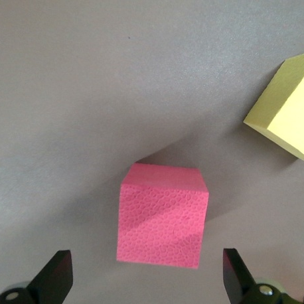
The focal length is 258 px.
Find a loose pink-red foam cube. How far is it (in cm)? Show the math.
Position in the image: (161, 216)
Edge pixels: (119, 211), (205, 219)
Apparent size = sqrt((205 - 119)^2 + (219 - 211)^2) = 86 px
Physical size ≈ 5.9 cm
Depth = focal length * physical size / apparent size = 258 * 5.9 / 86 = 17.7 cm
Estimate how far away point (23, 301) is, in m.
0.100
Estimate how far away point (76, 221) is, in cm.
24.7
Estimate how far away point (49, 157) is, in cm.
23.3
